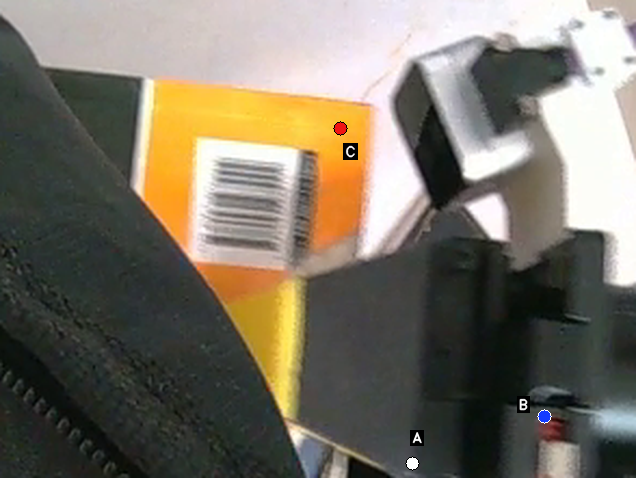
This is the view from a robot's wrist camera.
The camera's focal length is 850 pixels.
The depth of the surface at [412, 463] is 20.9 centimeters.
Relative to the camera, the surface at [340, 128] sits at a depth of 24.8 centimeters.
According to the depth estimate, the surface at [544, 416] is 19.8 centimeters from the camera.
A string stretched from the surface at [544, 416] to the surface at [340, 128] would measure 10.0 centimeters.
